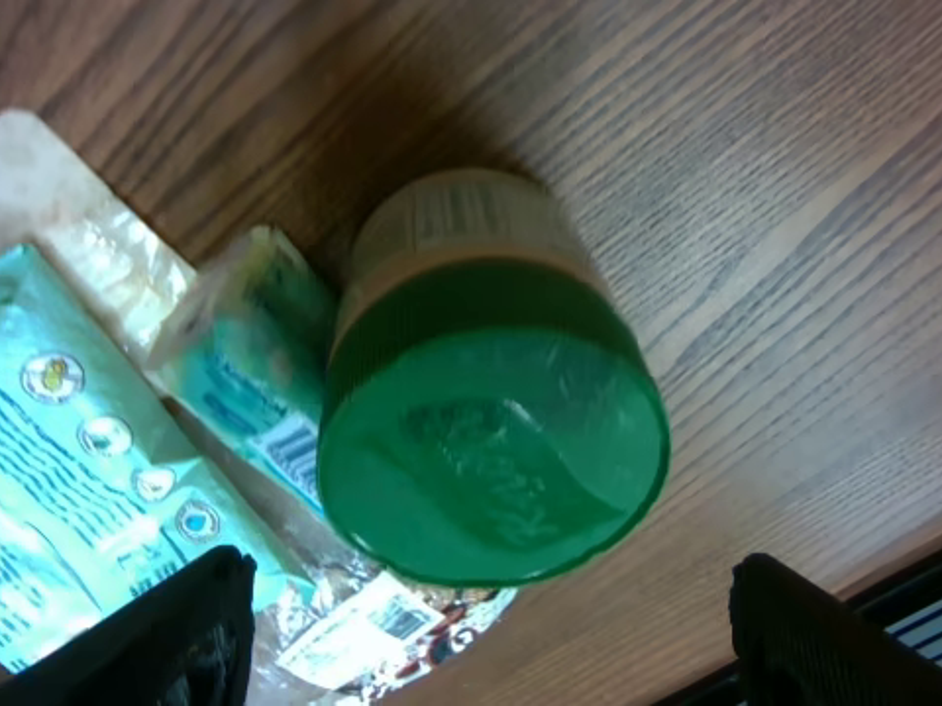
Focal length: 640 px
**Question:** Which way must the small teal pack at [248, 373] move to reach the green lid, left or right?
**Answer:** right

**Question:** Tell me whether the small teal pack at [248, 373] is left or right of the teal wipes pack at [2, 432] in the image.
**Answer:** right

